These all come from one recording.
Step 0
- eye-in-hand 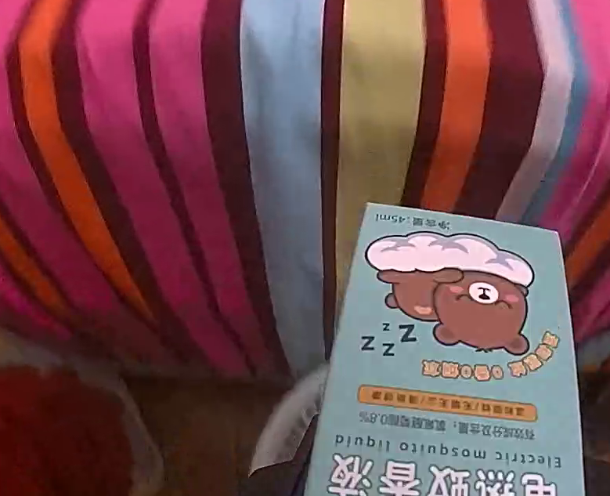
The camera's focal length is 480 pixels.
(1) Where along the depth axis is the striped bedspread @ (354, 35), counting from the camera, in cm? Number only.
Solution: 16.2
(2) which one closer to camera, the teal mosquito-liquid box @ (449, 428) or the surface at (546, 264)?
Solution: teal mosquito-liquid box @ (449, 428)
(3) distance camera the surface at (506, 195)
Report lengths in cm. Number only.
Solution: 20.6
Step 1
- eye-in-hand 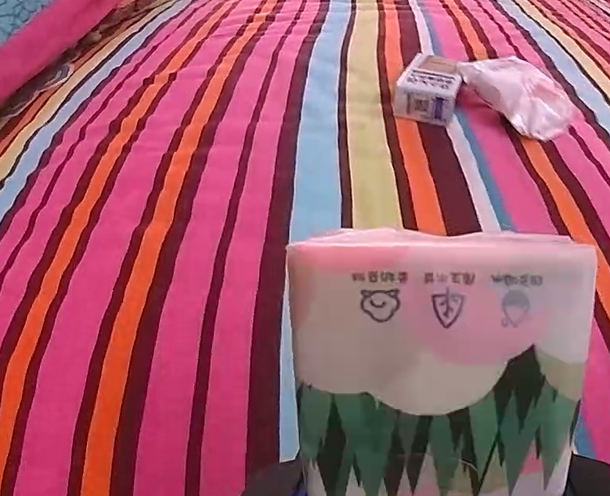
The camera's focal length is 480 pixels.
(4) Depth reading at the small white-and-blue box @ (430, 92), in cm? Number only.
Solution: 35.4
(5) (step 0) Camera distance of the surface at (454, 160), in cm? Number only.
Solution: 19.2
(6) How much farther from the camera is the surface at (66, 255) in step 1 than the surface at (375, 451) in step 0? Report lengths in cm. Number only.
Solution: 22.8
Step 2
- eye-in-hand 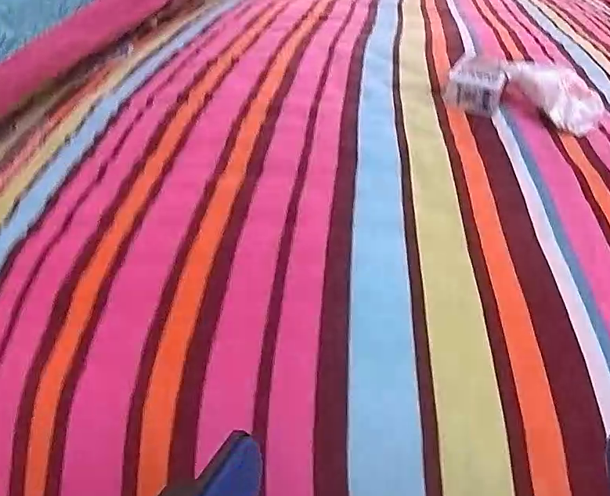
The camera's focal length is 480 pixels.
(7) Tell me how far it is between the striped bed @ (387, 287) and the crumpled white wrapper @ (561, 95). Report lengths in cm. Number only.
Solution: 25.8
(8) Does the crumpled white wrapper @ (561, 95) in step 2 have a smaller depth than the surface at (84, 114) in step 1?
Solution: yes
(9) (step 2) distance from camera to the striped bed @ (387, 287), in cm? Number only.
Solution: 25.2
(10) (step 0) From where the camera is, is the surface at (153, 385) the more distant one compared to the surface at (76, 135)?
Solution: yes
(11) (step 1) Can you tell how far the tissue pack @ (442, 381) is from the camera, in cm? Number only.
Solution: 7.1
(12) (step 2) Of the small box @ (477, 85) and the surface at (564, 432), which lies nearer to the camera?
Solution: surface at (564, 432)
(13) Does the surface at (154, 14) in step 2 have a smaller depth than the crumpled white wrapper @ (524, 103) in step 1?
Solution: no
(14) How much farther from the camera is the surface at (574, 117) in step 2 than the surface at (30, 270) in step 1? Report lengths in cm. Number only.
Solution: 7.3
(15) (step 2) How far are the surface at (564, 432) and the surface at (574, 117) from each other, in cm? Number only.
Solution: 30.0
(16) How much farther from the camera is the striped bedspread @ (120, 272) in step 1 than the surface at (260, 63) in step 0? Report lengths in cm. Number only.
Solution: 11.3
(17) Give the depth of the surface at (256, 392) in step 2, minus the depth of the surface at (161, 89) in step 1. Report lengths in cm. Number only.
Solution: -24.8
